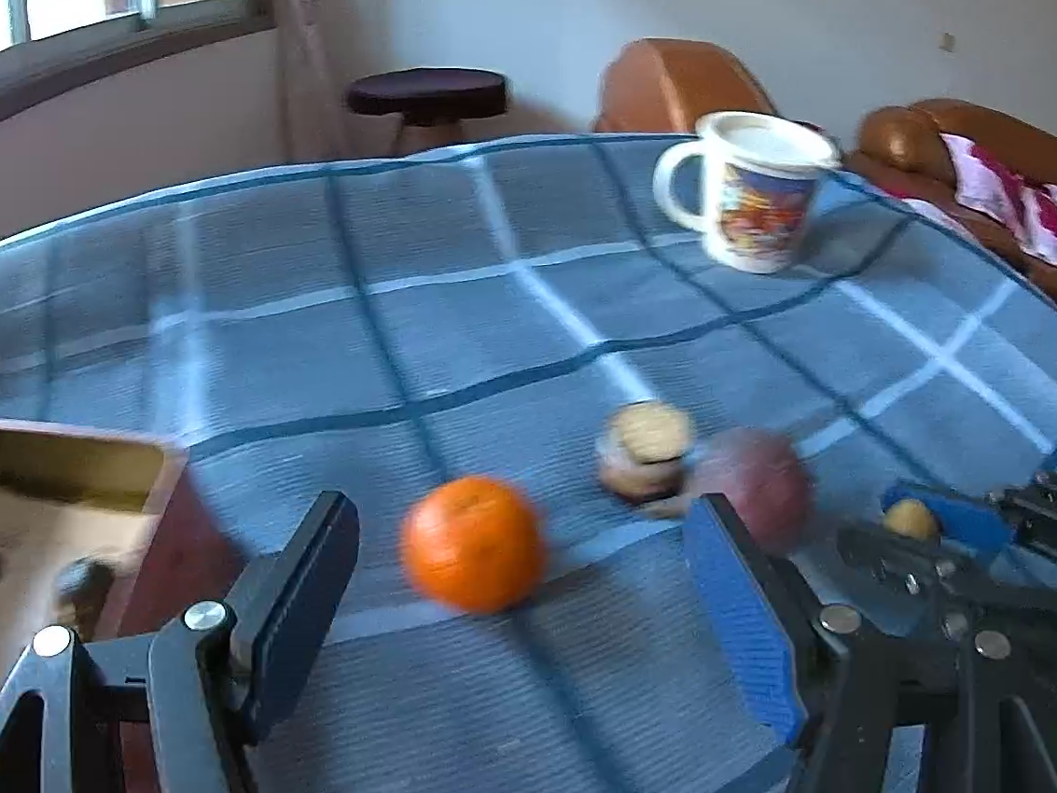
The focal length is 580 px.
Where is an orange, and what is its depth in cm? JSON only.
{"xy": [473, 543], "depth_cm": 16.8}
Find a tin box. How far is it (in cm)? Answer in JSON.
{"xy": [37, 454], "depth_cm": 18.0}
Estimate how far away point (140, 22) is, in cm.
125.3
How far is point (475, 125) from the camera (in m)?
2.39
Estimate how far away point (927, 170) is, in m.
1.83
